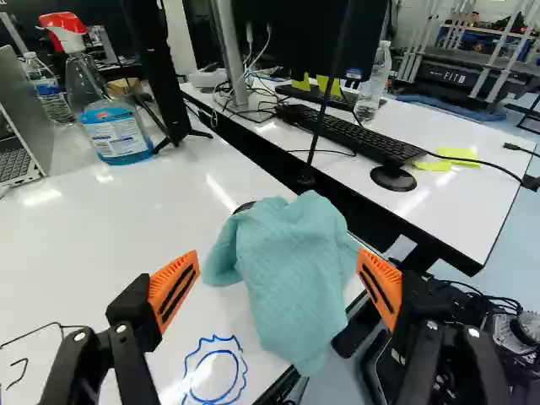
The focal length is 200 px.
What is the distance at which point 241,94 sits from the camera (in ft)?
2.230

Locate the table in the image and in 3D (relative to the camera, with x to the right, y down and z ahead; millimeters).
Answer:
[126, 229], at (-244, 30, 324)

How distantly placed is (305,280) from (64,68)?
596mm

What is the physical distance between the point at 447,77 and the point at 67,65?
154.98 inches

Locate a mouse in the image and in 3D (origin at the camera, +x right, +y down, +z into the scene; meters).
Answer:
(392,177), at (0.237, -0.068, 0.413)

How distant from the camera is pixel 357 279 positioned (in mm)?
265

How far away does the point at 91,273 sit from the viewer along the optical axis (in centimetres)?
26.8

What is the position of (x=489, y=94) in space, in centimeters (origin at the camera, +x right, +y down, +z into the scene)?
(260.0, -142.1, 236.6)

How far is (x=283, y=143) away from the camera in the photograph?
521 mm

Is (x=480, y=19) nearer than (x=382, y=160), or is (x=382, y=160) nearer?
(x=382, y=160)

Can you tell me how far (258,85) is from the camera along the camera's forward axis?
0.913 metres

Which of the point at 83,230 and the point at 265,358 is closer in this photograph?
the point at 265,358

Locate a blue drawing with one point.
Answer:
(214, 376)

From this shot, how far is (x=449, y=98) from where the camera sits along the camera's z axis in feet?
9.108

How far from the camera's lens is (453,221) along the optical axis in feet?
1.092

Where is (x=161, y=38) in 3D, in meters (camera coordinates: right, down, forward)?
(-0.201, -0.299, 0.341)

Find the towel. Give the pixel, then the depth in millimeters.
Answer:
(292, 275), 199 millimeters

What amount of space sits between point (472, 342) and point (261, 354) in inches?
7.02

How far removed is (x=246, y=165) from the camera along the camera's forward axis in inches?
18.18

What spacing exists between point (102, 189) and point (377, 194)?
0.537 m

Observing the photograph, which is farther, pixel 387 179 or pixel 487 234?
pixel 387 179

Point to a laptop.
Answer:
(26,127)
